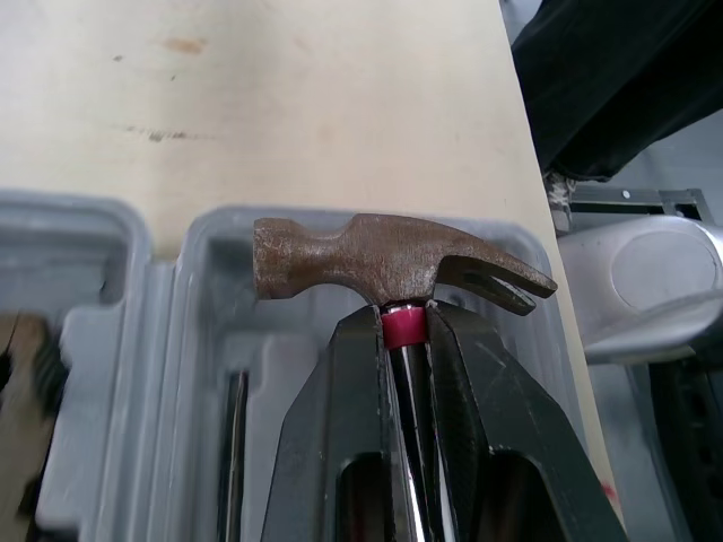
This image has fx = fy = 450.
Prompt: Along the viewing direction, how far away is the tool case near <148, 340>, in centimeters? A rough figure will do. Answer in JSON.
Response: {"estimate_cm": 12}

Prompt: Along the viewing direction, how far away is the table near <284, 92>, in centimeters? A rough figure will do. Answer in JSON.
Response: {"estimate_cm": 18}

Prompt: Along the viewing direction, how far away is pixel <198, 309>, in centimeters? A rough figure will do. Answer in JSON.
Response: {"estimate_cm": 12}

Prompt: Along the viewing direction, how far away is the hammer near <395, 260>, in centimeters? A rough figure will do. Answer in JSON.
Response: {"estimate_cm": 10}

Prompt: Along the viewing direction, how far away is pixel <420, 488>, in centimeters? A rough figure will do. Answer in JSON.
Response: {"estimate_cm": 8}

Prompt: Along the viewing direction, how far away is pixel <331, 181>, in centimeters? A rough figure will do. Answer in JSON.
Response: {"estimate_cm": 17}

